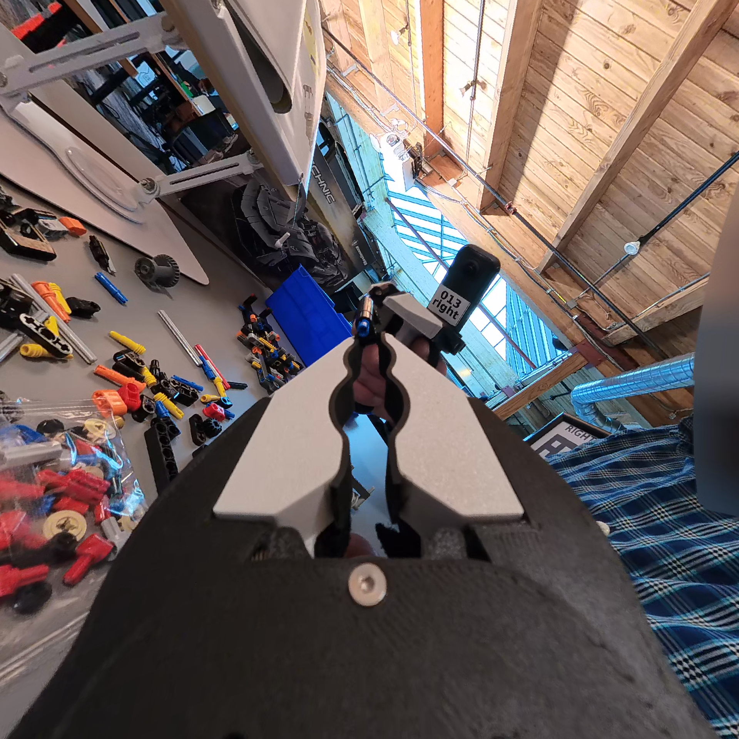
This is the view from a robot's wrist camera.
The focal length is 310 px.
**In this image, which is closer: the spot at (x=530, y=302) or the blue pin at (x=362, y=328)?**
The blue pin at (x=362, y=328)

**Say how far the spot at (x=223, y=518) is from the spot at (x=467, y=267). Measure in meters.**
0.31 m

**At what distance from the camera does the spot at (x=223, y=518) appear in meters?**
0.06 m

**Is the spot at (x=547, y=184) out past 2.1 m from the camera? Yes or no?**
Yes

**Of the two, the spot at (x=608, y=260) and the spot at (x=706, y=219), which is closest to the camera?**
The spot at (x=706, y=219)

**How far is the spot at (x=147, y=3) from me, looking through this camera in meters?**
3.81 m

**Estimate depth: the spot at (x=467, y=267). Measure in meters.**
0.31 m

